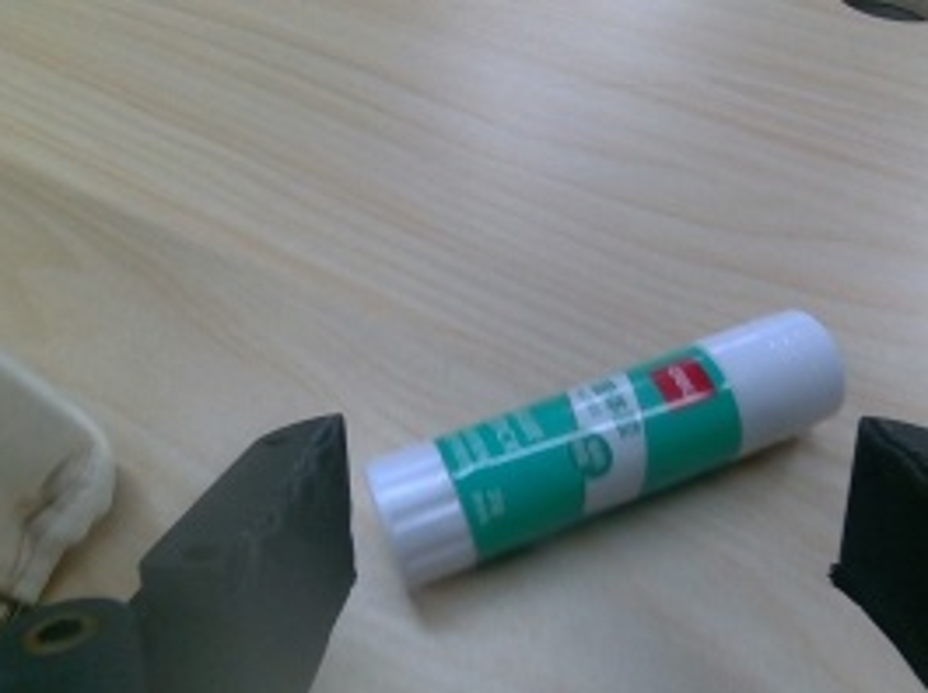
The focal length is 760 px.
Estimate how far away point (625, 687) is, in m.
0.142
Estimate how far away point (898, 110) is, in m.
0.239
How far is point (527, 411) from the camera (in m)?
0.147
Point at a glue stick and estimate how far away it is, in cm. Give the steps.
Pixel: (614, 442)
Opposite edges: (386, 527), (839, 357)
Span in the image = sqrt((839 - 386)^2 + (527 - 357)^2) = 484 px
Actual span ≈ 9.6 cm
Depth = focal length * actual span / span in the image = 760 * 9.6 / 484 = 15.1 cm
